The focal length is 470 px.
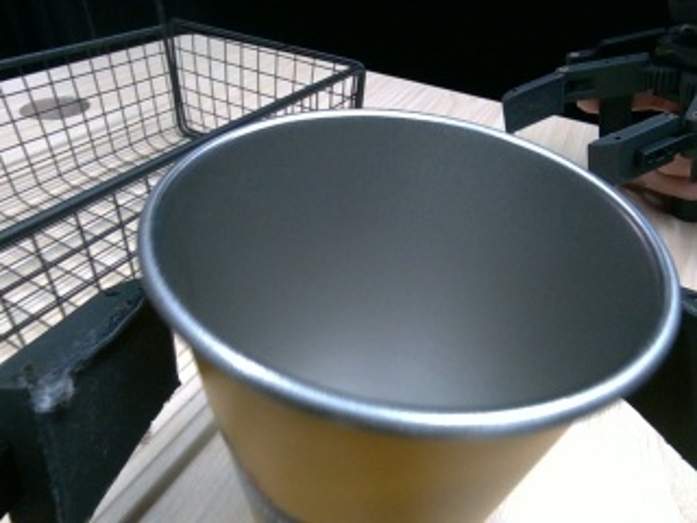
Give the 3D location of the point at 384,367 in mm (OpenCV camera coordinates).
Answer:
(11, 31, 140)

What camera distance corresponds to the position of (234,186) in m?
0.10

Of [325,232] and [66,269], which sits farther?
[66,269]

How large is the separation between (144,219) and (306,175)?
5.5 centimetres

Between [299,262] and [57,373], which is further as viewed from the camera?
[299,262]

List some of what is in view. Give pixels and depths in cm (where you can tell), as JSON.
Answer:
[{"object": "cup", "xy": [412, 327], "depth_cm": 13.4}, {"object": "basket", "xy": [22, 208]}]

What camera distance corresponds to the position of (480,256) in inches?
4.65

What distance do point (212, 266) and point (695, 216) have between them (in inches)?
12.67

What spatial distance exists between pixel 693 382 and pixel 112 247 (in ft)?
0.80

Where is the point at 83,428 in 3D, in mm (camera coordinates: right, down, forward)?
(-35, 22, 62)

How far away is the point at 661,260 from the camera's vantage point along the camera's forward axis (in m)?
0.07

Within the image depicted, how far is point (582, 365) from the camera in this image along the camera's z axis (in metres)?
0.08

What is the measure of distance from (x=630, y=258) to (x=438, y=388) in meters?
0.07

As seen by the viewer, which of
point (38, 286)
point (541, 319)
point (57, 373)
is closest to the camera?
point (57, 373)

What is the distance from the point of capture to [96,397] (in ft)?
0.21

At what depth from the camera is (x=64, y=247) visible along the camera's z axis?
24.0cm

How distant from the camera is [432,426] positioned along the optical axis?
0.05 meters

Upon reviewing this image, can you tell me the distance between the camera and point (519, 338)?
9.8 cm
